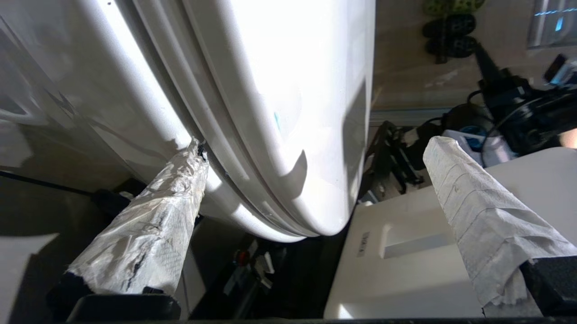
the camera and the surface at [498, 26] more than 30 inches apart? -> yes
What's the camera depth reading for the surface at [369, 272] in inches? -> 12.6 inches
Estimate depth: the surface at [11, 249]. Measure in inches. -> 16.3 inches
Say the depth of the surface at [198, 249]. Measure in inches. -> 15.6 inches
